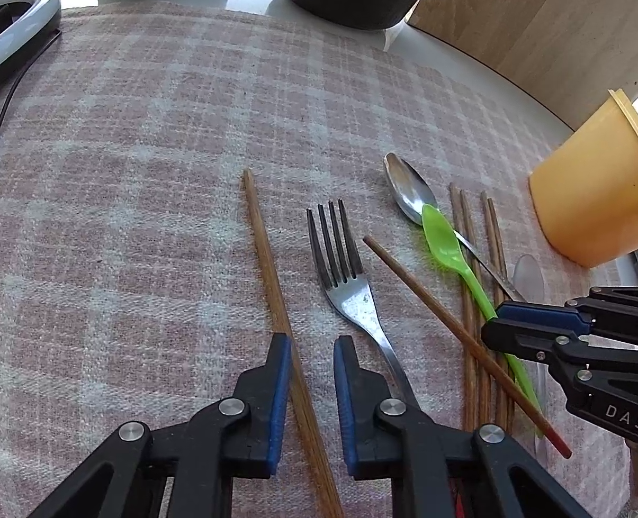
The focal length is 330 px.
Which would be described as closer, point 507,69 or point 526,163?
point 526,163

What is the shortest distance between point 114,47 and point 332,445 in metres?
0.282

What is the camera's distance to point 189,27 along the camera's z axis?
0.640 ft

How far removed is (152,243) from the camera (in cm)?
12.9

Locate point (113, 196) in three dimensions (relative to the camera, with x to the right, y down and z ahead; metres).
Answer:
(-0.097, -0.030, 0.130)

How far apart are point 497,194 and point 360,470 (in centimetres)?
24.5

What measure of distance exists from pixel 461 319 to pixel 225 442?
5.98 inches

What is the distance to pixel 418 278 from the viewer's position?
17.3cm

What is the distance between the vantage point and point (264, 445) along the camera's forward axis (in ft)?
0.209

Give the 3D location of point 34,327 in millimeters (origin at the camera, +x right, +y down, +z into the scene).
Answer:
(-119, 29, 95)

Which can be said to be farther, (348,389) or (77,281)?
(77,281)

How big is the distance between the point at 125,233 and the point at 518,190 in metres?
0.304

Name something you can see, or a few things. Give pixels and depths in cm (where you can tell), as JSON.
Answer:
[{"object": "orange cup", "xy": [604, 192]}, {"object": "metal fork", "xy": [350, 276], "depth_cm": 15.6}, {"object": "pink checked cloth", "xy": [148, 166], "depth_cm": 14.2}, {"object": "red-tipped wooden chopstick", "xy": [286, 319], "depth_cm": 13.7}]

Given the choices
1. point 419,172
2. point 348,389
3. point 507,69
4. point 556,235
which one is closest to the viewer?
point 348,389

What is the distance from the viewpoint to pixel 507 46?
1.188 feet

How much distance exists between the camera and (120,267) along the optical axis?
0.120 m

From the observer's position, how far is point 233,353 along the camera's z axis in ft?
0.411

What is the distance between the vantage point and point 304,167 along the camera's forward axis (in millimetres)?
174
